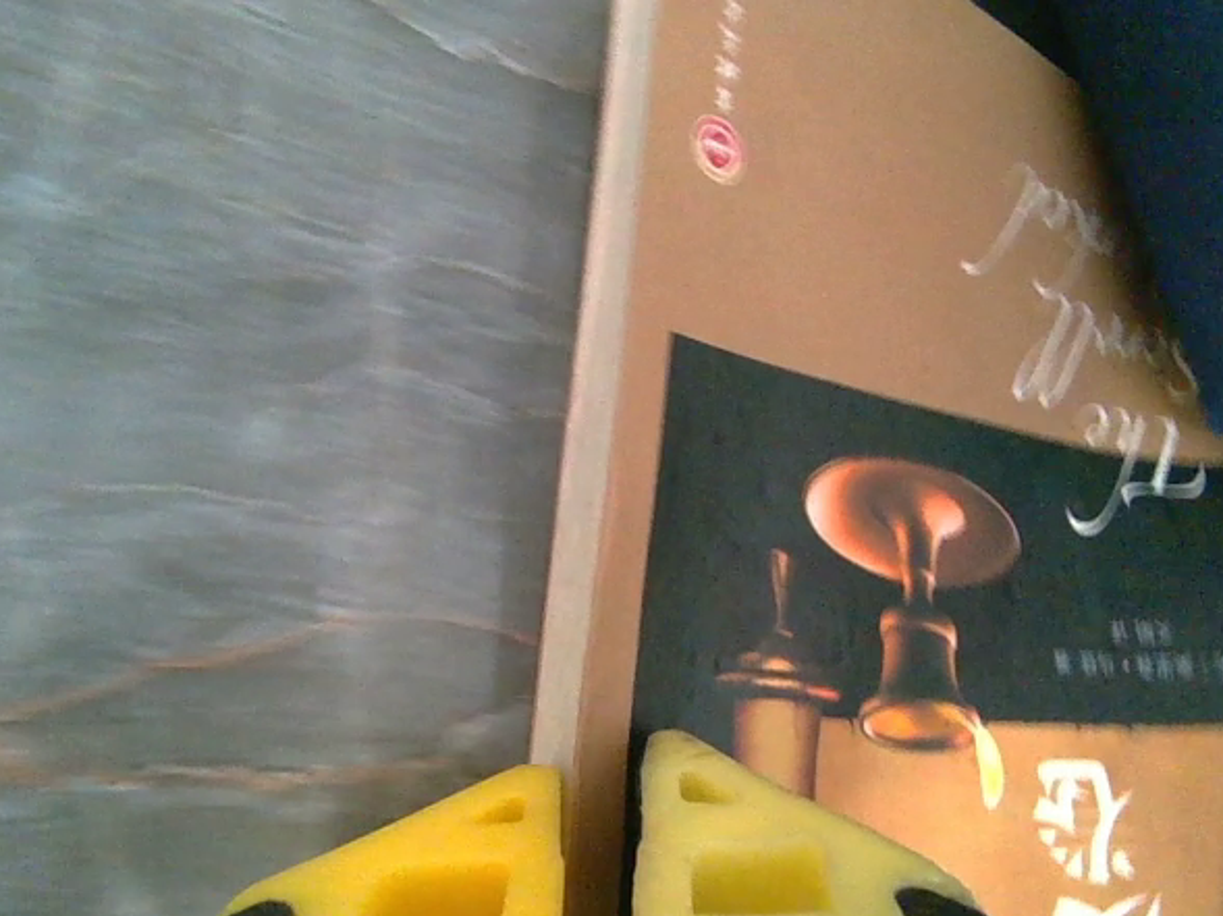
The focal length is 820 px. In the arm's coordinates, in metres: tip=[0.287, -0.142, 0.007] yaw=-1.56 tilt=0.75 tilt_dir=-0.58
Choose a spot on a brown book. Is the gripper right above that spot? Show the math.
Brown book: pixel (912, 534)
Where the gripper would land: (594, 794)
Error right in the picture ≈ 0.054 m
Error up in the picture ≈ 0.033 m
Picture right, in the arm's axes = (cos(yaw), sin(yaw)) = (cos(-1.56), sin(-1.56)) = (0.011, -1.000)
Picture up, in the arm's axes = (-sin(yaw), cos(yaw)) = (1.000, 0.011)
Move = error right * picture right + error up * picture up = 0.054 * (0.011, -1.000) + 0.033 * (1.000, 0.011) = (0.034, -0.054) m
New position = tip + move = (0.287, -0.142) + (0.034, -0.054) = (0.321, -0.196) m
Length of the move = sqrt(0.034^2 + (-0.054)^2) = 0.064 m
Lined up (within 0.02 m)? 0.064 >= 0.02, so no
